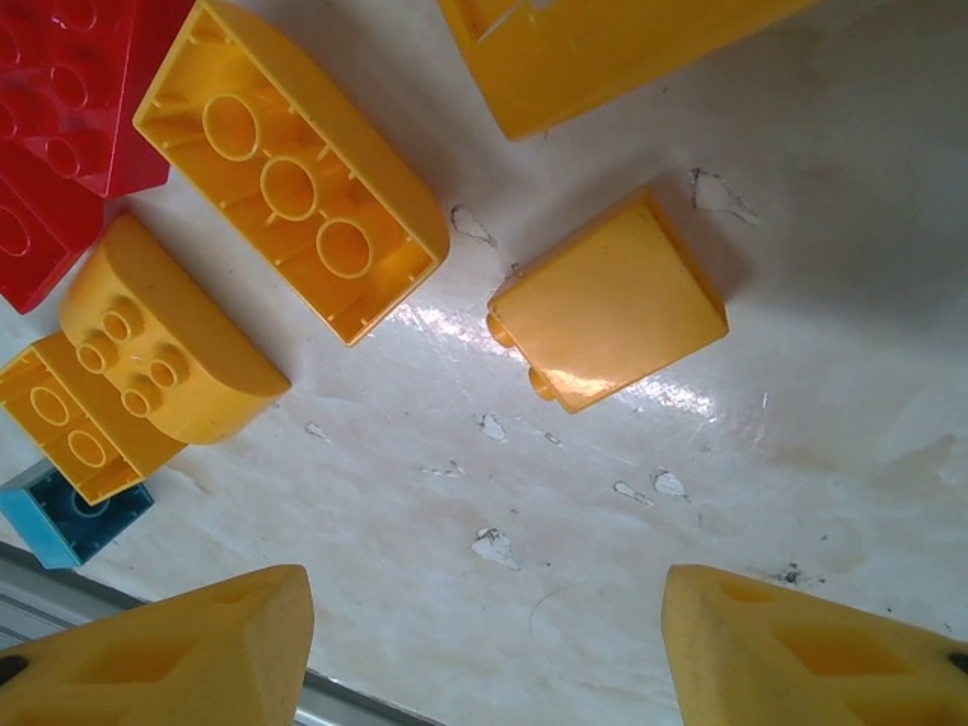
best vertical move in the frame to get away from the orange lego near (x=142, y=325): down
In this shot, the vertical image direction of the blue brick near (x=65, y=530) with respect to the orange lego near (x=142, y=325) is down.
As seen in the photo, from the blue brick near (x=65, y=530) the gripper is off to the right.
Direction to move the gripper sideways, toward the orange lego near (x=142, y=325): left.
